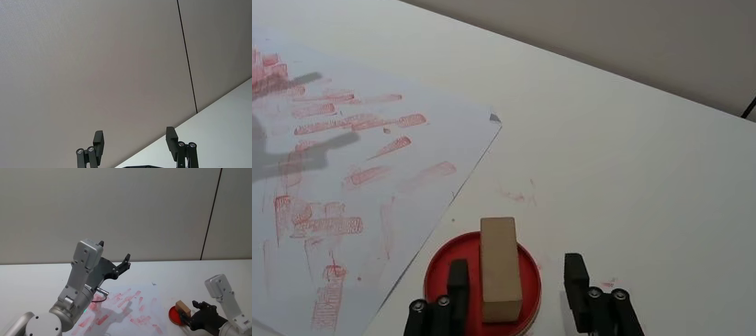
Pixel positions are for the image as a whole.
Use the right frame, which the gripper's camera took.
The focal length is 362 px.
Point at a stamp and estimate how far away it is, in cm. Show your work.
Location: (500, 265)
Opposite edges: (497, 218), (503, 322)
Span in the image = √((503 − 497)² + (322 − 218)²) = 104 px
True span ≈ 5.3 cm
Distance = focal length × true span / span in the image = 362 × 5.3 / 104 = 18.4 cm
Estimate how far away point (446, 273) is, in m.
0.20
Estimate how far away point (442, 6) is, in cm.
40.4
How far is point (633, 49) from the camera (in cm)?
35.3
